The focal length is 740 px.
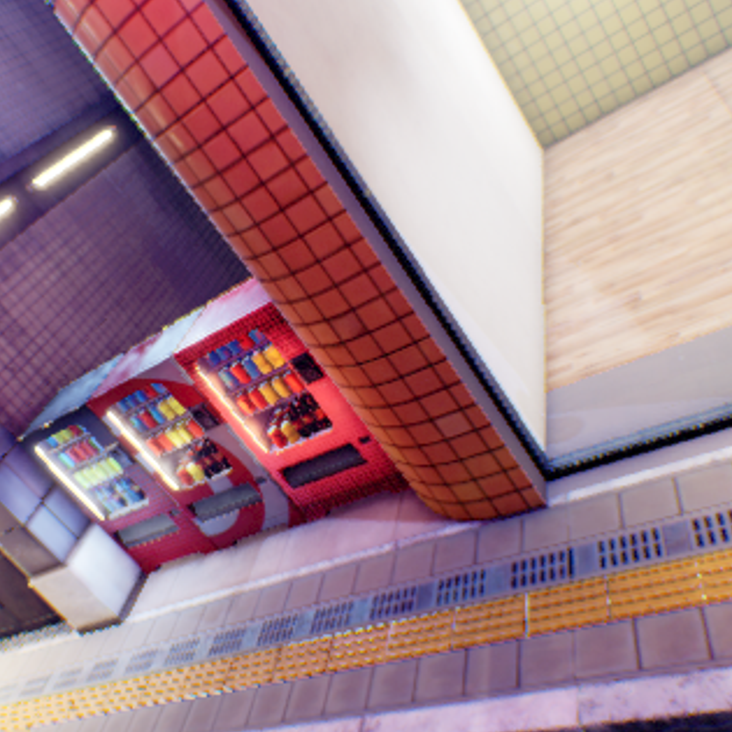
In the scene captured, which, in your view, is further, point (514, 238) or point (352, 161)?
point (514, 238)

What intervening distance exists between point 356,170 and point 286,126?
2.59 ft

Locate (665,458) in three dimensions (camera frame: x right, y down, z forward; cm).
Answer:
(192, 61, 521)

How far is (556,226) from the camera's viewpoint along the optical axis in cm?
913

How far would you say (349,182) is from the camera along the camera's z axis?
4.60m

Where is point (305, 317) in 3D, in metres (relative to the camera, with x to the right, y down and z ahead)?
(-0.43, -0.33, 5.01)

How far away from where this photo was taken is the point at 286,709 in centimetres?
518

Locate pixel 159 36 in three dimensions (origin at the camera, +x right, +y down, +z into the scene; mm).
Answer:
(-1161, -1832, 4011)

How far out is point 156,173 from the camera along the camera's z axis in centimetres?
1120

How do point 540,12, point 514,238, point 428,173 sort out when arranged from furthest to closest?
point 540,12, point 514,238, point 428,173

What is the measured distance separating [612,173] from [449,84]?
249 centimetres

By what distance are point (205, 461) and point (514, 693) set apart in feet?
11.8

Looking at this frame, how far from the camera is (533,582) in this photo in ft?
16.2

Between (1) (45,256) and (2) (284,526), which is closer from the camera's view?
(2) (284,526)

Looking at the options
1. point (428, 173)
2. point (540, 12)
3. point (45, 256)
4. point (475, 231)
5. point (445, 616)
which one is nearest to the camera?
point (445, 616)

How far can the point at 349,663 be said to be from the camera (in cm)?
521

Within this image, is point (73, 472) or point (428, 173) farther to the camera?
point (73, 472)

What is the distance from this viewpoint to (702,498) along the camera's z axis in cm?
479

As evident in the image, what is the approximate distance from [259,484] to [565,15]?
7781 millimetres

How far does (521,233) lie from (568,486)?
11.8 ft

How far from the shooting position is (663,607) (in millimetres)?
4319

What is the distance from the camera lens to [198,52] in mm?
4027

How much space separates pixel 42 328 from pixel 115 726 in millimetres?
4342
